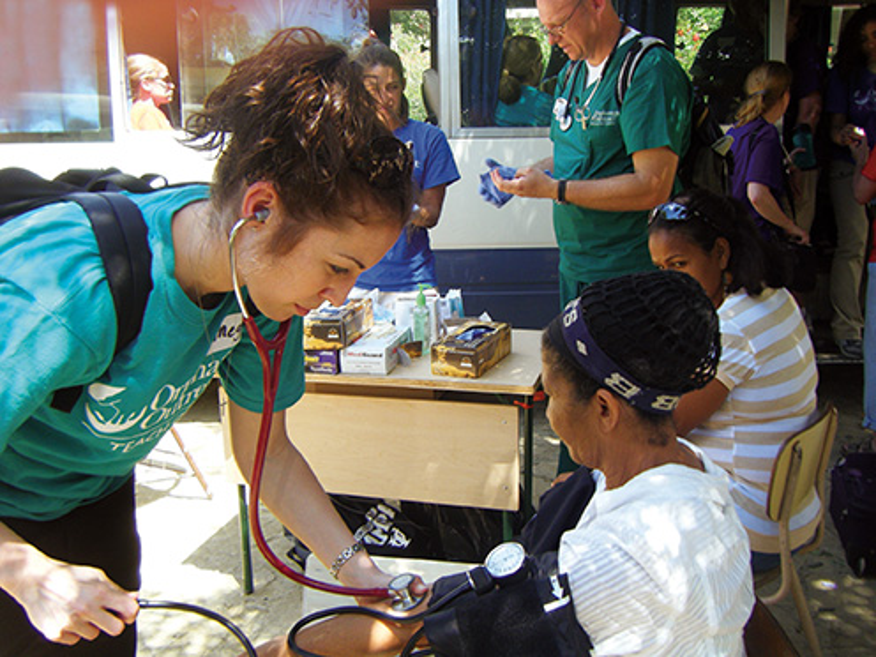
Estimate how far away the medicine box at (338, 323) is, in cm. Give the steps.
Opposite edges: (303, 332), (373, 318)
Real span ≈ 25.5 cm
Apparent span = √((373 − 303)² + (332 − 318)²) = 71 px
Focal length ≈ 780 px
Distance = focal length × real span / apparent span = 780 × 25.5 / 71 = 280.1 cm
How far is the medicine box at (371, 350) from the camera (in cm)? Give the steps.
Opposite edges: (341, 372), (409, 329)
Real span ≈ 29.1 cm
Apparent span = √((409 − 341)² + (372 − 329)²) = 80 px
Distance = focal length × real span / apparent span = 780 × 29.1 / 80 = 283.7 cm
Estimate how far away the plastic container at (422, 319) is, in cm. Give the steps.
Opposite edges: (419, 285), (422, 353)
Real span ≈ 26.8 cm
Apparent span = √((422 − 419)² + (353 − 285)²) = 68 px
Distance = focal length × real span / apparent span = 780 × 26.8 / 68 = 307.4 cm
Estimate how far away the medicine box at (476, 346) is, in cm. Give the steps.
Opposite edges: (430, 349), (511, 349)
Real span ≈ 28.5 cm
Apparent span = 511 − 430 = 81 px
Distance = focal length × real span / apparent span = 780 × 28.5 / 81 = 274.4 cm
